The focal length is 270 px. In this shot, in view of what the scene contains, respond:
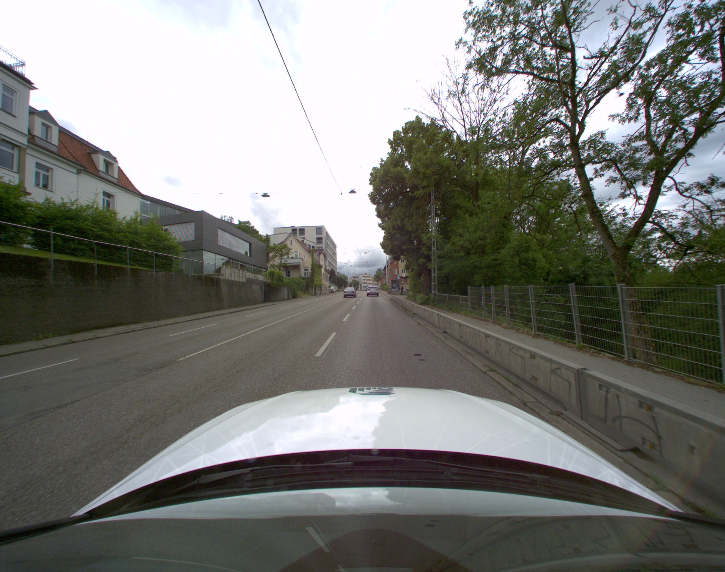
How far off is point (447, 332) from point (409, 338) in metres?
1.28

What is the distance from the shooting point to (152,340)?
889 cm

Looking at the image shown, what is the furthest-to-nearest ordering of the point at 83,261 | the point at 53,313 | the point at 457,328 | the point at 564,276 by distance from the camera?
the point at 564,276
the point at 83,261
the point at 53,313
the point at 457,328

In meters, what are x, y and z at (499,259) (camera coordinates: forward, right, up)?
(14.76, 7.17, 1.34)

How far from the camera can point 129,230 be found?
53.8 ft

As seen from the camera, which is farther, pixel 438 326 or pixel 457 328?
pixel 438 326

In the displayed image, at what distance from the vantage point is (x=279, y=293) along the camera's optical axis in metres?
41.2

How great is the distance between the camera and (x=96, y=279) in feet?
39.0

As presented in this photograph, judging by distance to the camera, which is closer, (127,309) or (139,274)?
(127,309)

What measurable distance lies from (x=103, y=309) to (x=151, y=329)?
2104 millimetres

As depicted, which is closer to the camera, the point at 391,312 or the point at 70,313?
the point at 70,313

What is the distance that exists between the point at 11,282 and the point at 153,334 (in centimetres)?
441

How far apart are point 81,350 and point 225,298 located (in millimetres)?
14771

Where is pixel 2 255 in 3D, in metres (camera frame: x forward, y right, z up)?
(8.98, -12.10, 0.93)

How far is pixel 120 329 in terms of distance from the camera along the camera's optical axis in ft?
38.5

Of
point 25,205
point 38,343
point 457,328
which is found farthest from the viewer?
point 25,205

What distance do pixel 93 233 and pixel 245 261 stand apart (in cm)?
2559

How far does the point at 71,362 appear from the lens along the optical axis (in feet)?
20.8

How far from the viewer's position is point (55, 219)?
1313cm

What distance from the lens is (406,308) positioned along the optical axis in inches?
678

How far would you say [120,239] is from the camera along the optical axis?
50.8 feet

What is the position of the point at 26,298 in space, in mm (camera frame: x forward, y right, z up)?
(9394, -11826, -468)

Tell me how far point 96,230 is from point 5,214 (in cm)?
352
